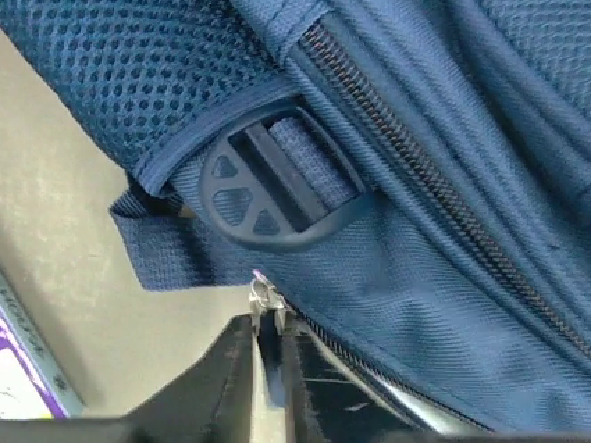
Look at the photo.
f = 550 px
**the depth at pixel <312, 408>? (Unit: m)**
0.083

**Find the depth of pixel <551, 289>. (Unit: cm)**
12.9

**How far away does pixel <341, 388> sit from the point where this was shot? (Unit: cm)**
9.2

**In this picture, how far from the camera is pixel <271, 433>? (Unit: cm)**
19.7

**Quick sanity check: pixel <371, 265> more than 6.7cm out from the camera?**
yes

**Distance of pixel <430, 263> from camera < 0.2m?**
yes

